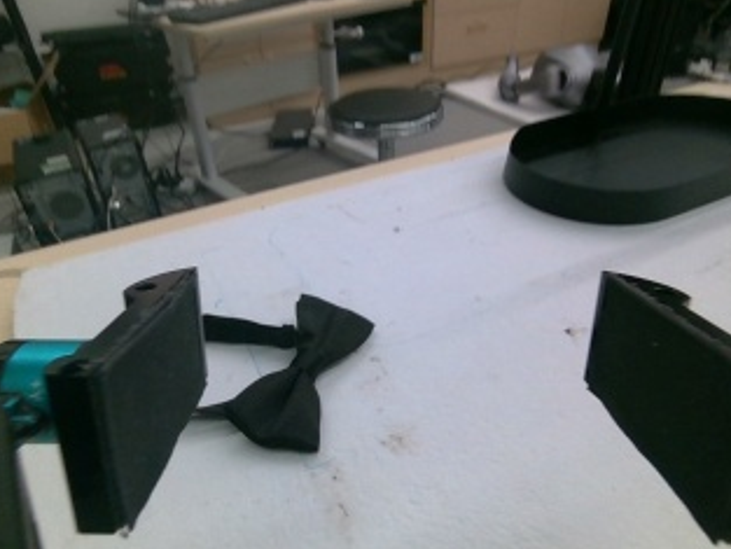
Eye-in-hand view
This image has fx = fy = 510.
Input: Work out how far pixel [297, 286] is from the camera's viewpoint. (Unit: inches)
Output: 14 in.
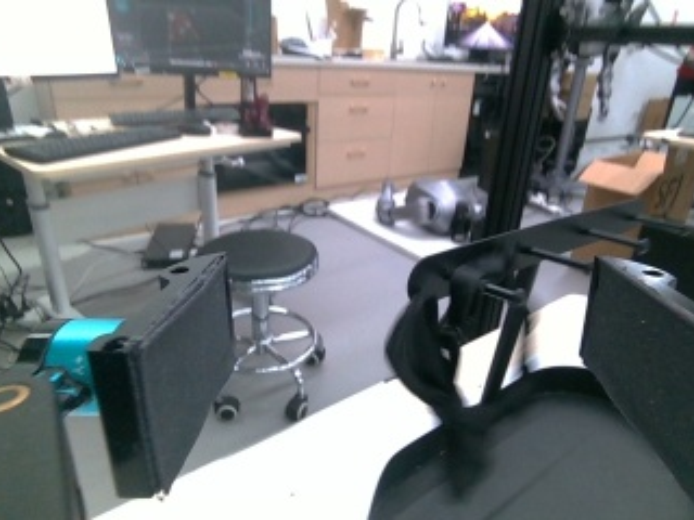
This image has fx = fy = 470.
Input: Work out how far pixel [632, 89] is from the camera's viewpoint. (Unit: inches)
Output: 155 in.
